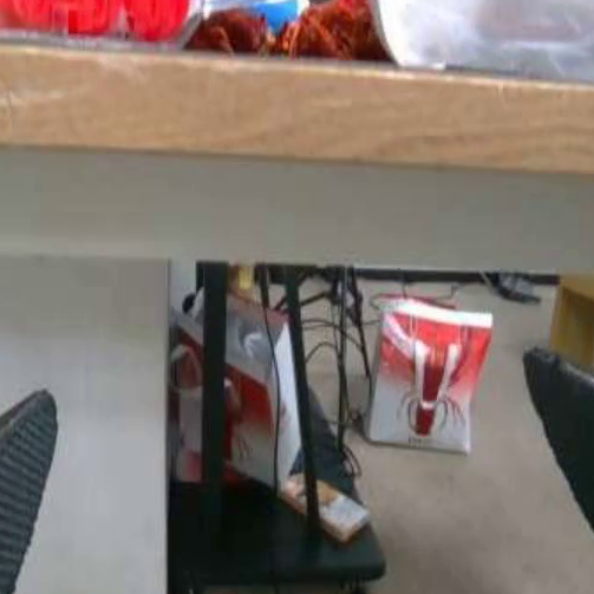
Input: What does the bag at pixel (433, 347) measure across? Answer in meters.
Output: 0.277
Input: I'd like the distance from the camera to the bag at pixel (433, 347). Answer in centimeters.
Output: 155.0
